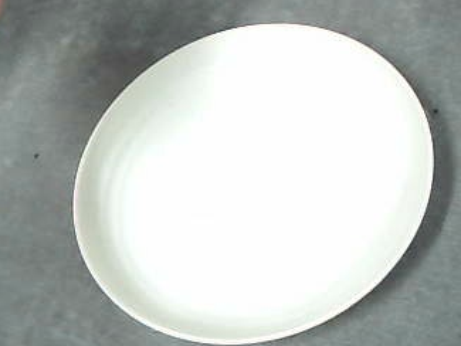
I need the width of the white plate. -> 19.9 cm
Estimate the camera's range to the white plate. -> 37.2 cm
